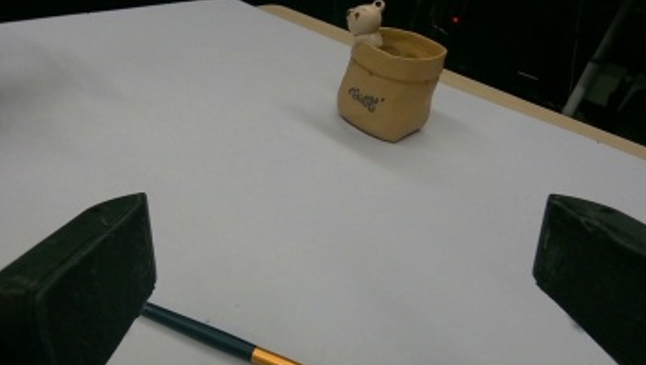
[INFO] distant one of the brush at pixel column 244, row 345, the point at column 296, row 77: point at column 296, row 77
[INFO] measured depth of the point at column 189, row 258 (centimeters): 22.7
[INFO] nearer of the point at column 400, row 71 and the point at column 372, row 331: point at column 372, row 331
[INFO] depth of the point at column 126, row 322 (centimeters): 7.6
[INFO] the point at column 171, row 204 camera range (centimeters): 26.2
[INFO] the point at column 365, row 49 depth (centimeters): 32.3
